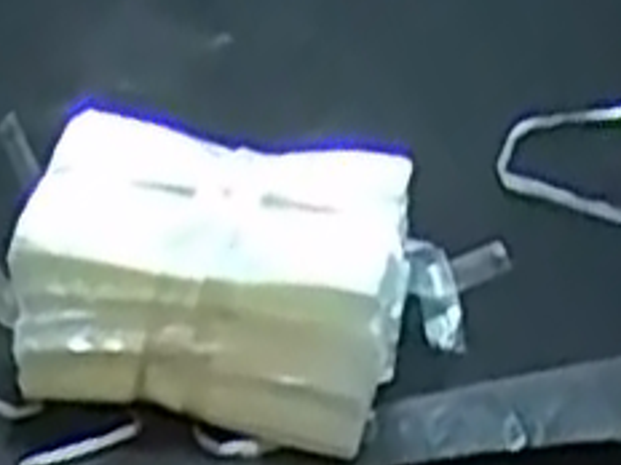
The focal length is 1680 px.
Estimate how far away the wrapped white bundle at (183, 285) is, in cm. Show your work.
Endpoints: (7, 252), (402, 310)
Physical size ~ 10.5 cm
Apparent size = sqrt((402 - 7)**2 + (310 - 252)**2) = 399 px
Depth = focal length * physical size / apparent size = 1680 * 10.5 / 399 = 44.2 cm
